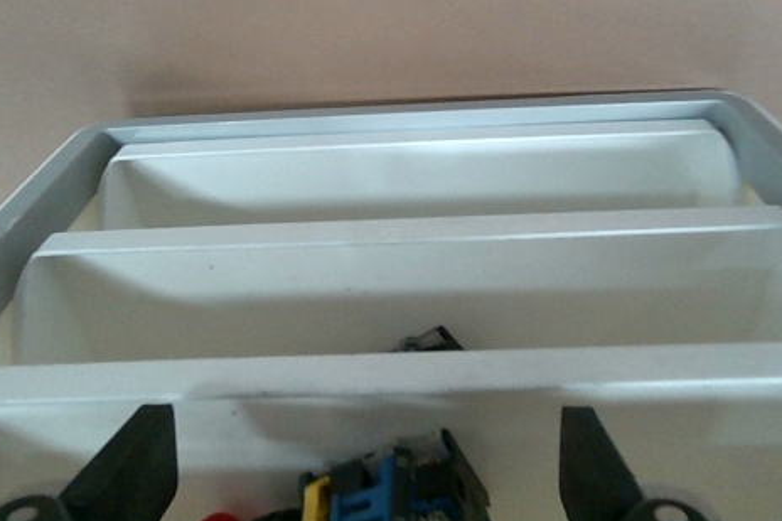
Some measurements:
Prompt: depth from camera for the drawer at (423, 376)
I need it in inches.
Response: About 6.1 in.

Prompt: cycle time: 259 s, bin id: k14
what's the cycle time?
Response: 259 s

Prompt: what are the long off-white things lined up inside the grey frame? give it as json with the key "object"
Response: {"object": "storage trays"}

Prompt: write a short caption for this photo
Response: a robot gripper reaches over a rack of off-white trays holding a few small colourful parts.

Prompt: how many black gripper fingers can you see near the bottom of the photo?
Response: two

